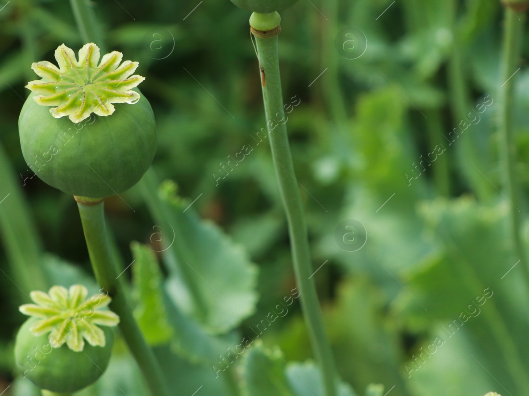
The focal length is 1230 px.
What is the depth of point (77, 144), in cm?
38.5
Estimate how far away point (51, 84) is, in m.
0.387
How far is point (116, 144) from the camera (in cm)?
38.6
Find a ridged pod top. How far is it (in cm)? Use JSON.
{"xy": [85, 83], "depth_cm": 38.6}
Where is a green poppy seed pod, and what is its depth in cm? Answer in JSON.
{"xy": [87, 123], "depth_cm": 38.6}
